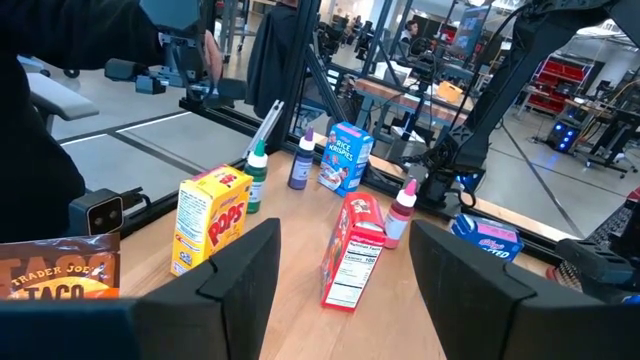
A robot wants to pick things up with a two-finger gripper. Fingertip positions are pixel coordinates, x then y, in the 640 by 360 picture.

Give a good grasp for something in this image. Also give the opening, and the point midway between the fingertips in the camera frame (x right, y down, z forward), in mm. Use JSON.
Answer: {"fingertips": [[339, 206], [383, 256]], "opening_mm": 90, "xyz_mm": [47, 60, 373]}

